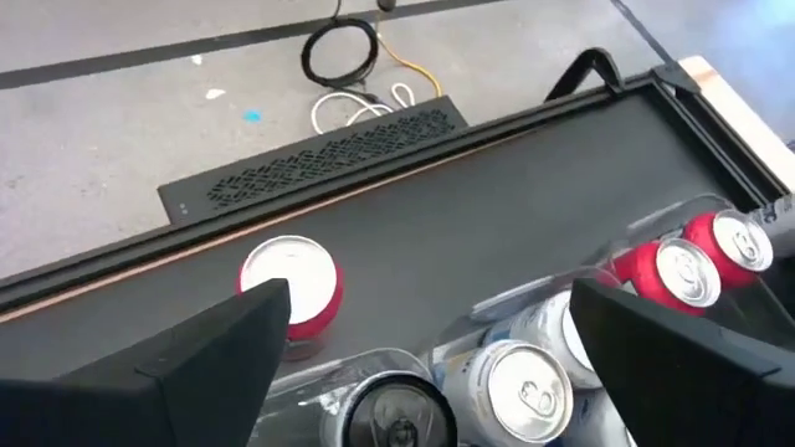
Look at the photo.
gripper to the red soda can @ (724, 231): go left or go right?
Answer: Right.
From where this photo was taken, how far away is the red soda can @ (724, 231)? (Unit: mm)
Answer: 330 millimetres.
